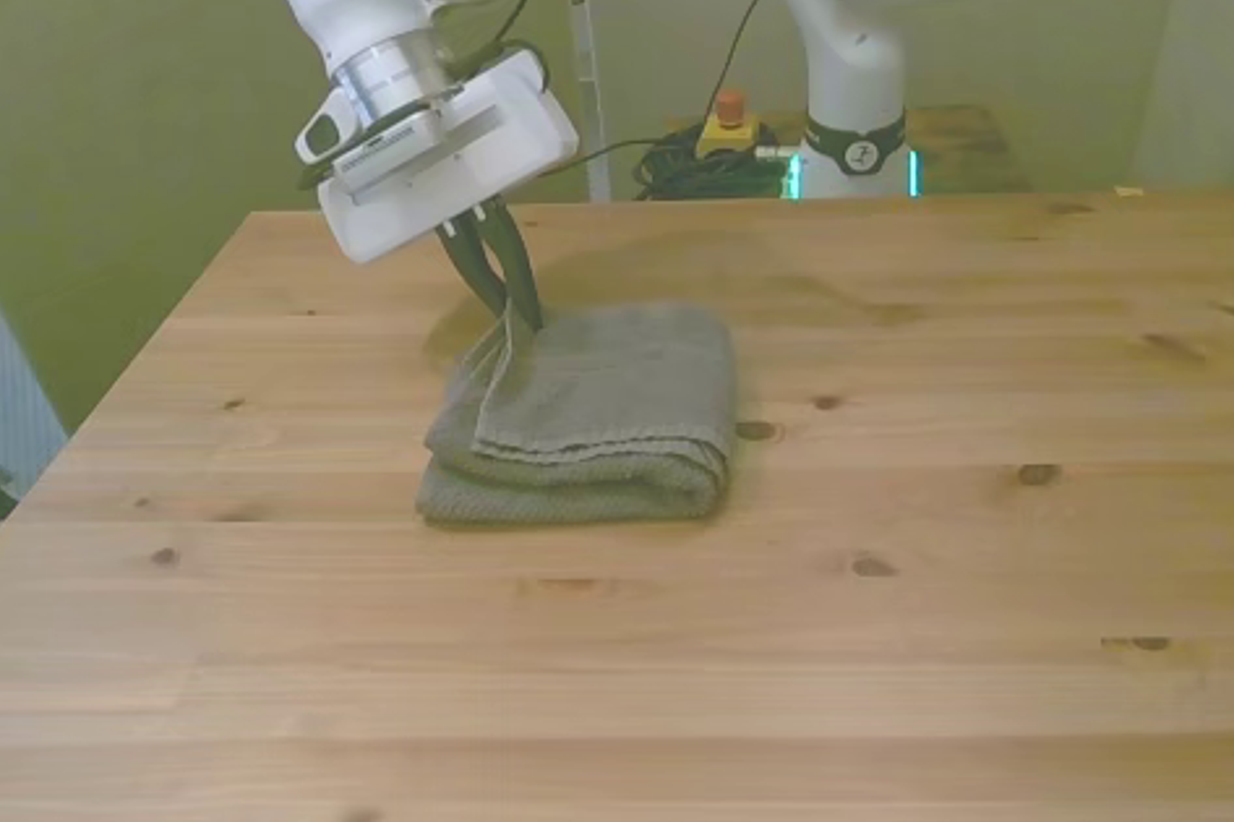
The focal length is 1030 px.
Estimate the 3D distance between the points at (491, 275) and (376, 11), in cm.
20.0
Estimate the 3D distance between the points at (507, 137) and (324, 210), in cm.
15.6
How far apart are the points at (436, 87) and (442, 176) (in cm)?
6.3
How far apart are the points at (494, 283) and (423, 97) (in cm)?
14.3
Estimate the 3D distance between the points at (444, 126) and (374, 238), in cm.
10.4
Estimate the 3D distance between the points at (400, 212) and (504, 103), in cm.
11.7
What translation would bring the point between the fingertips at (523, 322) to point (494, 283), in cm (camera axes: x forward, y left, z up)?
-0.9, 2.0, 2.9
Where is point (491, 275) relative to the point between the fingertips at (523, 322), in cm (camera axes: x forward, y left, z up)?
-0.7, 2.2, 3.5
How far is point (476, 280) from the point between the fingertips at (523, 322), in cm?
4.6
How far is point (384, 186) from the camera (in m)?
0.747
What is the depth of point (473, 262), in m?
0.752
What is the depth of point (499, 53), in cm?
71.7
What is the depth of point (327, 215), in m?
0.758
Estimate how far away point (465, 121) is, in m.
0.723
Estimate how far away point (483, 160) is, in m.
0.724
